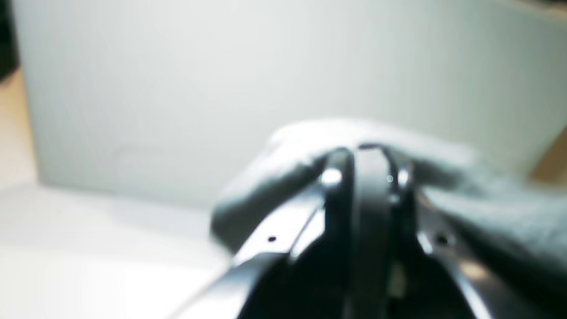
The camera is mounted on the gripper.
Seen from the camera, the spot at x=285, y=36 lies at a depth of 48.4 centimeters.
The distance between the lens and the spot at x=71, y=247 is 62.4 centimeters.
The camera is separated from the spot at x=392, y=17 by 45.6 centimeters.
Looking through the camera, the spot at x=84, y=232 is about 65.5 centimeters away.
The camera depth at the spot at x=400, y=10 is 45.2 centimeters.
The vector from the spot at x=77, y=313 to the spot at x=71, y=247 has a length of 12.3 centimeters.
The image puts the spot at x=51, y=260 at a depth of 60.0 centimeters.
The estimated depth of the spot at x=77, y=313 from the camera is 52.9 centimeters.
